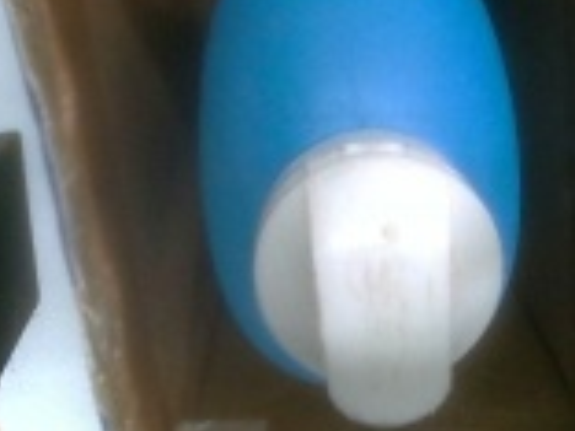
The scene depth at the blue bottle located at (359, 101) is 118 millimetres.
The z-distance from the camera to the point at (156, 359) is 169 millimetres.
The white cap located at (374, 281) appears at a camera distance of 100 millimetres.
The vector from the white cap located at (374, 281) to the point at (156, 359) has a length of 82 millimetres.
